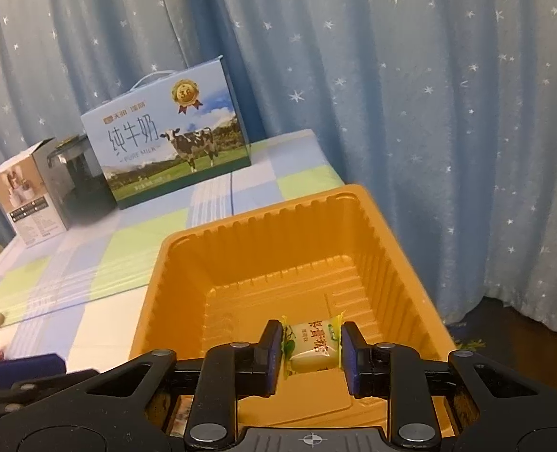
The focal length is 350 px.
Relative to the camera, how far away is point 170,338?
28.2 cm

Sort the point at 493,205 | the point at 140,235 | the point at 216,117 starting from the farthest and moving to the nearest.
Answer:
the point at 493,205 > the point at 216,117 > the point at 140,235

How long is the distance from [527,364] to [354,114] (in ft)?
2.98

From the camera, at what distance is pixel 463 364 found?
7.7cm

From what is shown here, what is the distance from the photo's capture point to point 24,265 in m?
0.58

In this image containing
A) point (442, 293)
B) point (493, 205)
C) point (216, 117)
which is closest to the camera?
point (216, 117)

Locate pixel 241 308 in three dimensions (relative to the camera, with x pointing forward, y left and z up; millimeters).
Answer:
(345, 37, -81)

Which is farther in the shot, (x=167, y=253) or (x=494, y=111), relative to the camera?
(x=494, y=111)

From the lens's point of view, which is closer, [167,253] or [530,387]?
[530,387]

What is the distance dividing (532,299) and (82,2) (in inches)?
61.85

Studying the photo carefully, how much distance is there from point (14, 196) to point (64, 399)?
752 millimetres

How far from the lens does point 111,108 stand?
56.2 cm

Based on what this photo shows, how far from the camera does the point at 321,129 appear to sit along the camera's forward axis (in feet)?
2.59

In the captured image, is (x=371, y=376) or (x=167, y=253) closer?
(x=371, y=376)

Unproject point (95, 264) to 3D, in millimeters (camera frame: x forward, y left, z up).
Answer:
(500, 284, -56)

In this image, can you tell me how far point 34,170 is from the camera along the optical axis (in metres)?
0.59

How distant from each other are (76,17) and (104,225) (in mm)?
584

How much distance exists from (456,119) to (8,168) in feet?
3.17

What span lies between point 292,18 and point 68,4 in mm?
597

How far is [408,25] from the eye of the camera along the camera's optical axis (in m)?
0.61

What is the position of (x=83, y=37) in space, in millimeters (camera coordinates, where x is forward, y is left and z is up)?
(737, 518, 492)

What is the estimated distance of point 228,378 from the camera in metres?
0.08

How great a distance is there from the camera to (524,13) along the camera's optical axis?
21.39 inches
